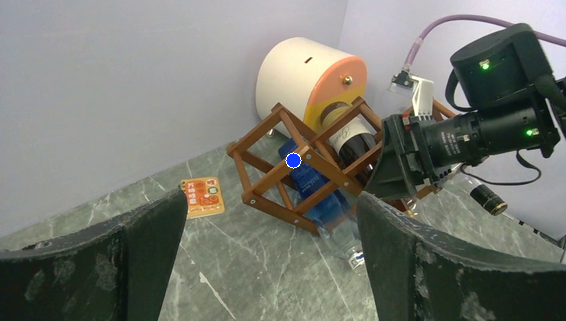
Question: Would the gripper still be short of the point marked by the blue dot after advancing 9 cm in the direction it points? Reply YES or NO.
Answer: YES.

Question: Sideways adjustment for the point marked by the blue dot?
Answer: Right: 2.1 cm.

